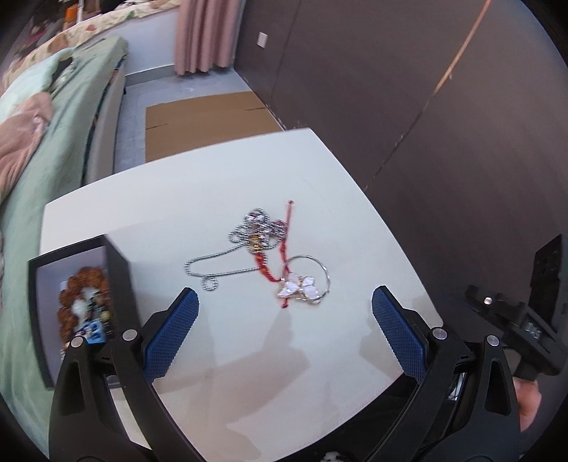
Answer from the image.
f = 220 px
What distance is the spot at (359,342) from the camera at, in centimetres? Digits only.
19.3
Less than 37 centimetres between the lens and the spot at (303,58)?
No.
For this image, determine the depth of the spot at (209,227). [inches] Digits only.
8.7
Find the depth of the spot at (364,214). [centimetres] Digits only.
27.5
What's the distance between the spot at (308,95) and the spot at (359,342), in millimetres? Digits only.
920
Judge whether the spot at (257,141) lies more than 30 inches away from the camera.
No.
